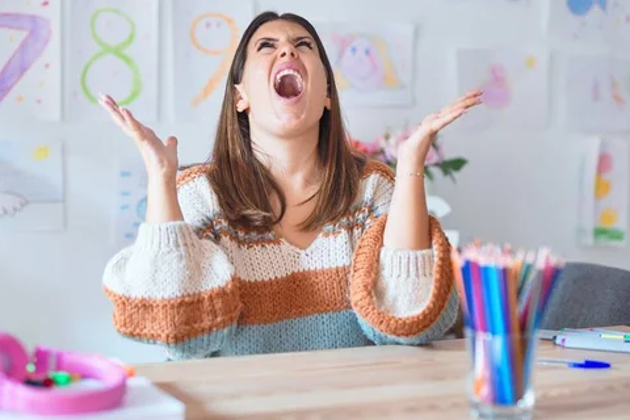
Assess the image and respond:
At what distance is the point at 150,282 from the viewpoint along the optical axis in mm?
1194

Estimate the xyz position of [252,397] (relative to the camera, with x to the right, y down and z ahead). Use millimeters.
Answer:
(-60, 181, 948)

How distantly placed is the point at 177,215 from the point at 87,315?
114cm

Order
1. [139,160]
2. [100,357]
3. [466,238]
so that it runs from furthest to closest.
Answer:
[466,238], [139,160], [100,357]

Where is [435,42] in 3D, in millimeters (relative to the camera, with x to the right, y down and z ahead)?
(327, -455, 2691)

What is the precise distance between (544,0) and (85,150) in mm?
1384

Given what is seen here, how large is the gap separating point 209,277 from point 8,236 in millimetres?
1123

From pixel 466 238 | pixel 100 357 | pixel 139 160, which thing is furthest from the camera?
pixel 466 238

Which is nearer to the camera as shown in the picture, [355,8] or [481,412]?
[481,412]

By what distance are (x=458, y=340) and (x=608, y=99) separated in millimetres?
1817

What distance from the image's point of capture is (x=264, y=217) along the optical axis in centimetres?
141

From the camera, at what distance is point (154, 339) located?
3.95ft

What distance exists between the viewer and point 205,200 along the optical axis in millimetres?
1418

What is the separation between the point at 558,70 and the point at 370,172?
1518 millimetres

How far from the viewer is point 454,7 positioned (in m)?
2.71

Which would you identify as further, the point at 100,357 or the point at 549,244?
the point at 549,244

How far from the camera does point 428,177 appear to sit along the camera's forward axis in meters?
2.51

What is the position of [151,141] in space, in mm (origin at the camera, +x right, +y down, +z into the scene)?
(-204, -86, 1225)

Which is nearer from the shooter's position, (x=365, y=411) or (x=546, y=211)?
(x=365, y=411)

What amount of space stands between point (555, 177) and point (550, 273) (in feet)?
6.93

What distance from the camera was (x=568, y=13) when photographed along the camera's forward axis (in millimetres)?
2866

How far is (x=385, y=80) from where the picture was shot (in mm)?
2607

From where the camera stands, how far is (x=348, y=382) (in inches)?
40.0
